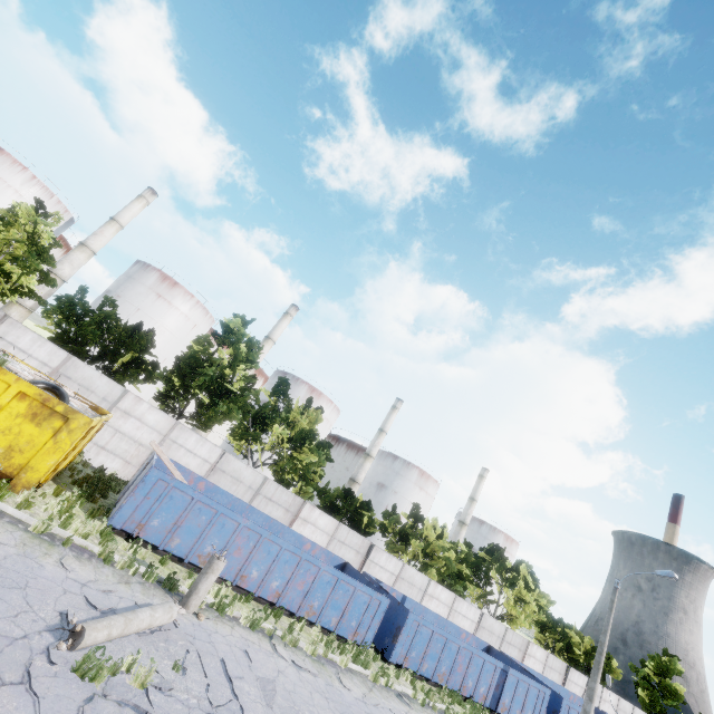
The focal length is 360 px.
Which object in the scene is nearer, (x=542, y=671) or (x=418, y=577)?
(x=418, y=577)

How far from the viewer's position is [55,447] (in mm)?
10836

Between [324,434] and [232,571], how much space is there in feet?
143

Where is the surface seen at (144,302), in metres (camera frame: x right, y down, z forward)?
(-26.68, -6.79, 44.81)

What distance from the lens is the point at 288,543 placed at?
14.1 metres

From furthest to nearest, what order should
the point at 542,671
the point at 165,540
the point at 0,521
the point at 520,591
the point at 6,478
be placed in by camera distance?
the point at 520,591 → the point at 542,671 → the point at 165,540 → the point at 6,478 → the point at 0,521

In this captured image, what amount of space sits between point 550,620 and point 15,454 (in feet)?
148

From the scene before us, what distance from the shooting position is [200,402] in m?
23.0

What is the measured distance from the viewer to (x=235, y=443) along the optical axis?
25.7m

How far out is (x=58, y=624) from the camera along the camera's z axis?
667cm

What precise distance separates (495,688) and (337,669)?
1180 cm

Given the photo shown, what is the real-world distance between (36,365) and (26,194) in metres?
39.3

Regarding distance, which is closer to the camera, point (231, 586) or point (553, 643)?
point (231, 586)

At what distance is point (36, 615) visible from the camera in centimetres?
655

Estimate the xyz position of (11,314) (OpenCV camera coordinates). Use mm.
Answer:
(-37751, -4696, 39031)

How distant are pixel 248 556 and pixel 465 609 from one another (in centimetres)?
2130

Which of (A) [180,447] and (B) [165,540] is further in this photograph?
(A) [180,447]

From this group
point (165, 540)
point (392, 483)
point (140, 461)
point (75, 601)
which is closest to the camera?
point (75, 601)

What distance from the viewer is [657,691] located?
3756cm

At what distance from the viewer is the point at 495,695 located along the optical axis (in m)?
18.3

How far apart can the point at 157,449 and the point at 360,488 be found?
53.8 metres

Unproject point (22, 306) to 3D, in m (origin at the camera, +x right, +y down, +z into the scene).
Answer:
(-37.06, -5.63, 39.59)

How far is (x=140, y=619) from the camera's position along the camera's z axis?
7.59 meters
